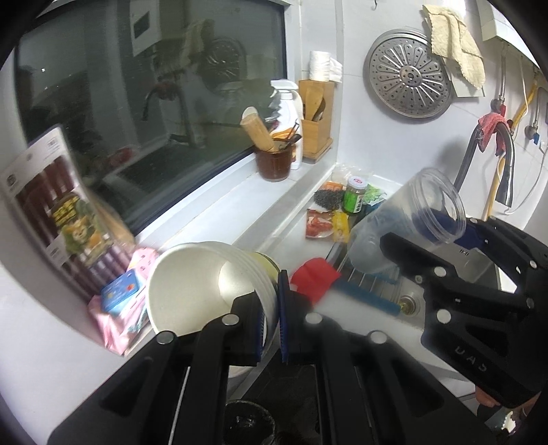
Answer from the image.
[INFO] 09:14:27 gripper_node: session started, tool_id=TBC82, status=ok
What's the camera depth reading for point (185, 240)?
Approximately 41.2 centimetres.

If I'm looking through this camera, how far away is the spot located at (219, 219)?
Its depth is about 45.5 centimetres.

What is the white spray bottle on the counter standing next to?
It is standing next to a brown pot that holds some utensils.

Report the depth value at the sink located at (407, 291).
Close to 63.8 centimetres.

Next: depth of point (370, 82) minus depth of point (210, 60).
By about 16.5 centimetres.

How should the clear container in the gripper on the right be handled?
Grip it gently but firmly, and keep it clear of the faucet and sink edges so it doesn't get knocked or dropped.

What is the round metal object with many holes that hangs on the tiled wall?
It looks like a metal steamer rack or strainer plate.

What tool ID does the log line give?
The log line gives the tool ID as TBC82.

